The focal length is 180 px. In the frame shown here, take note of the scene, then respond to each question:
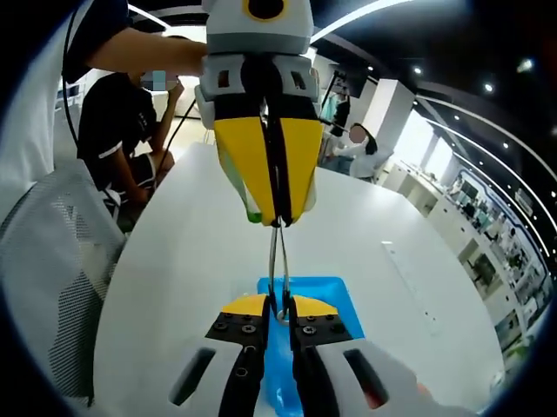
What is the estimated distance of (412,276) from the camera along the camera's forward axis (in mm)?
368

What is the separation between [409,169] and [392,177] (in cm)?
36.5

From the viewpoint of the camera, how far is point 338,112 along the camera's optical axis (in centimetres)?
178.5

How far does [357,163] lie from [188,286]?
2278 mm

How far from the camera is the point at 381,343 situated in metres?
0.209

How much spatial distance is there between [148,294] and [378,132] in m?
4.311

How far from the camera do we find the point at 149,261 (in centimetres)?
21.4

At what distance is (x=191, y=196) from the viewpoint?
364mm

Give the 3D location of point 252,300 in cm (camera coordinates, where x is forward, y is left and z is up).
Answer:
(9.6, 1.6, -5.0)

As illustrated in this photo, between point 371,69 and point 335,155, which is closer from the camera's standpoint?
point 335,155

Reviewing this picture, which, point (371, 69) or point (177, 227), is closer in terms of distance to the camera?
point (177, 227)

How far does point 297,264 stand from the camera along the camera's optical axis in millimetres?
308

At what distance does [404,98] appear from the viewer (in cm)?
280.1

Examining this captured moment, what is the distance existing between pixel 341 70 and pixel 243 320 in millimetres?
2042

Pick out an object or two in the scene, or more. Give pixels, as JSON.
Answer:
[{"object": "tweezers", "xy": [278, 261]}]

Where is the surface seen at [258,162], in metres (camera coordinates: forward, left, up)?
(0.070, 0.008, 0.020)

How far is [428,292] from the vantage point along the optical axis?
0.331 m
